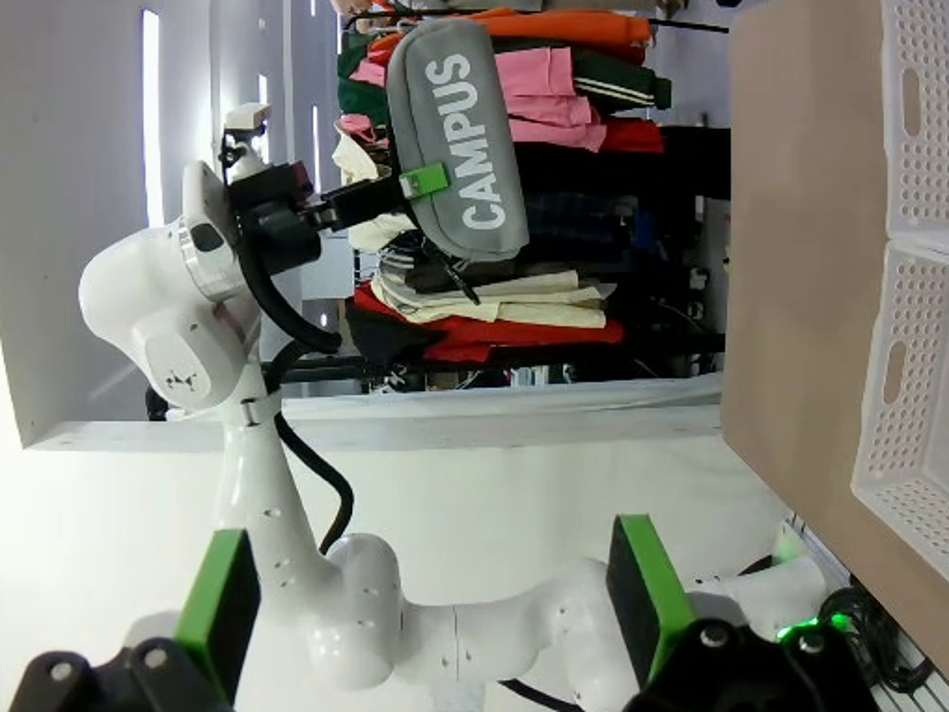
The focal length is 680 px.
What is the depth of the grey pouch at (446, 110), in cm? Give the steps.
Actual size ~ 20.7 cm
Edges: (429, 21), (477, 262)
Size in the image = sqrt((477 - 429)**2 + (262 - 21)**2) = 246 px
Depth = focal length * actual size / size in the image = 680 * 20.7 / 246 = 57.2 cm
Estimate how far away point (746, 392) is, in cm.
82.3
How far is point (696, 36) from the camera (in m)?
2.67
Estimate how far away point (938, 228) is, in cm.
40.7
